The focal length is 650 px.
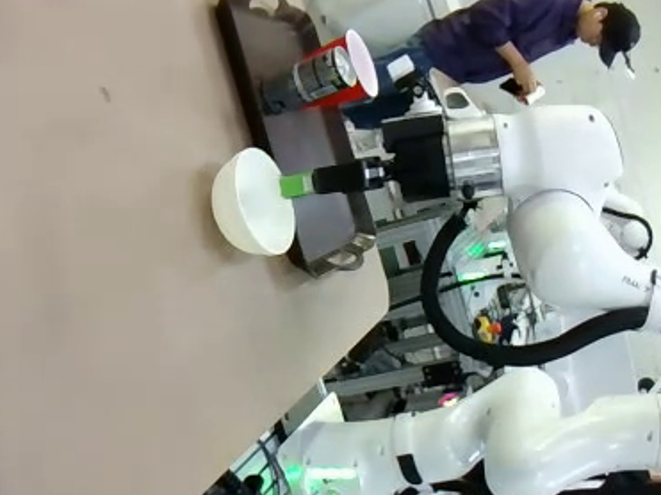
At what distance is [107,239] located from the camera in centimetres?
58.2

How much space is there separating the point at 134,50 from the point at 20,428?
43.8 cm

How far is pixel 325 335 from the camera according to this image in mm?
924

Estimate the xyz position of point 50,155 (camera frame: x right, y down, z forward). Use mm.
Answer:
(-240, -82, 519)

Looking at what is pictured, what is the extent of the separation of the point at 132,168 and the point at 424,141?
0.296 meters

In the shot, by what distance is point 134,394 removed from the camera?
1.872ft

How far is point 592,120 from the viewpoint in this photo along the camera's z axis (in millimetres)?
564

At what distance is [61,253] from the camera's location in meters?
0.512

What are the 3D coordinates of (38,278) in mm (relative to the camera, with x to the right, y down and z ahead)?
(-232, 21, 478)

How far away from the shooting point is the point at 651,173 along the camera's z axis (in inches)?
143.98

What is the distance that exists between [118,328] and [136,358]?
0.038m

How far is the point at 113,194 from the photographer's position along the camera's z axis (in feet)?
1.972

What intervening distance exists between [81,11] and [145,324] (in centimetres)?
32.3

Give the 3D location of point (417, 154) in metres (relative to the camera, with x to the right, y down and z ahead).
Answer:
(0.080, -0.087, 0.589)

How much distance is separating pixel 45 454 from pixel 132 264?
0.732ft

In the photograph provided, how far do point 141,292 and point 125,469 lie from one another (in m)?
0.175

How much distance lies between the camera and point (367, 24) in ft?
9.456

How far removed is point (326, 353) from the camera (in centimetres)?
93.9
